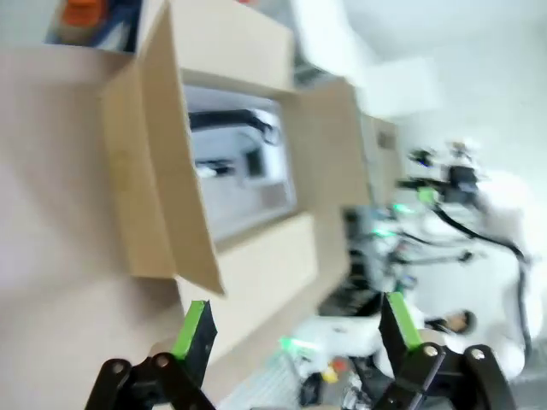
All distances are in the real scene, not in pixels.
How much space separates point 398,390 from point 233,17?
1.566 ft

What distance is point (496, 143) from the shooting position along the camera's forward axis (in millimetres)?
2599

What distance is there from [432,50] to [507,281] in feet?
8.936

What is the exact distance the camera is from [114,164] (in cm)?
34.9

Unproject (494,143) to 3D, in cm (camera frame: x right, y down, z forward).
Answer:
(223.5, -80.8, 261.0)

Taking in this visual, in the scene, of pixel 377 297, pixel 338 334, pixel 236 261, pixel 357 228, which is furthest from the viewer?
pixel 377 297

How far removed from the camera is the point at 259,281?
445 mm

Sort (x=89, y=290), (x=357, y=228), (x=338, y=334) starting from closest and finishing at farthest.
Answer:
(x=89, y=290)
(x=338, y=334)
(x=357, y=228)

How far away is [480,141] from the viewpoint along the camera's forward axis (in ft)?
8.835

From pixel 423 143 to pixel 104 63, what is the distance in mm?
3315

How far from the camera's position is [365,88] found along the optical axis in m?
1.983

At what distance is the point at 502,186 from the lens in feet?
1.815

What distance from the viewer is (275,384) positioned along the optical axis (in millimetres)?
828

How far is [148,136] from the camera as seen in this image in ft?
0.959

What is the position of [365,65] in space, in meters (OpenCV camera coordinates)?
(0.643, -1.166, 2.060)

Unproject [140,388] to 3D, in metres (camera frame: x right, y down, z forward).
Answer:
(-0.045, 0.054, 0.083)

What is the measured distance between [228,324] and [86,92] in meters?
0.360

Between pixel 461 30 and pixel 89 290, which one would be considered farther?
pixel 461 30

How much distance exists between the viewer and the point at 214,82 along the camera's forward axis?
1.462 ft

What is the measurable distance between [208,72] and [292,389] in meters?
0.929

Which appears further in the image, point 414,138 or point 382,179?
point 414,138

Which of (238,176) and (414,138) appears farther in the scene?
(414,138)

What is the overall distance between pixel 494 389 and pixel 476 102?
3.473m
